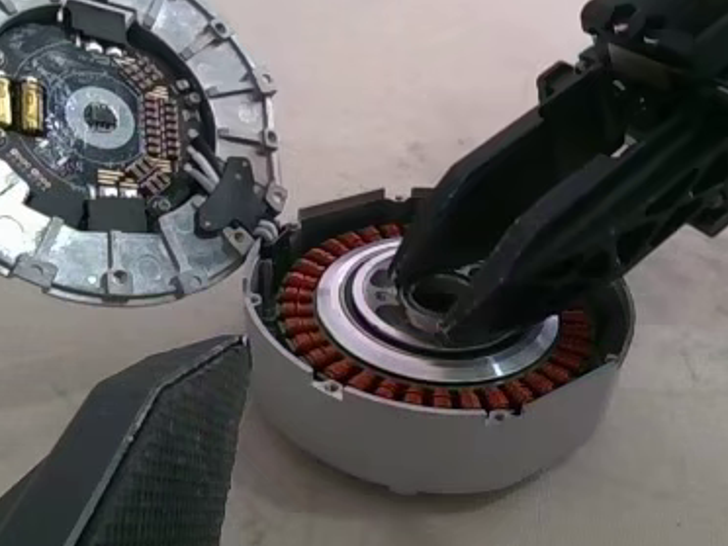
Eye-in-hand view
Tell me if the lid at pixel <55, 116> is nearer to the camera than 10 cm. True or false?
False.

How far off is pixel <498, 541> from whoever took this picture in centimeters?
14.9 cm.

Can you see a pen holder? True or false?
False.

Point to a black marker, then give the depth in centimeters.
This image doesn't seem to have a black marker in it.

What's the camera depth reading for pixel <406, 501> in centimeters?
15.6 cm.

